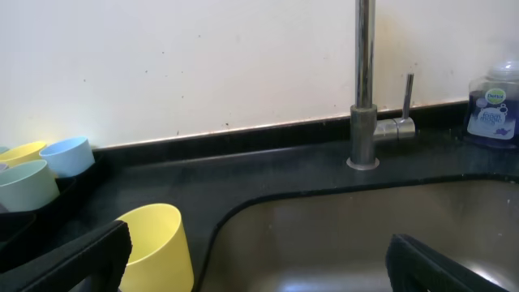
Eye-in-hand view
Input: Under the convention that brightness falls off with distance from the lens in a depth image, which object shows up more brightly, the faucet at (371, 130) or the yellow cup at (159, 270)?
Output: The yellow cup
Input: Does dragging the black rectangular tray at (29, 227) rightward take it away from the middle of the image?
Output: No
Input: A helper must lay a rope straight from the camera to one object. Which requires the longest rope, the yellow cup at (159, 270) or the faucet at (371, 130)?
Output: The faucet
Input: Which border of the image, left or right, is farther from the yellow cup at (159, 270)?
Output: Right
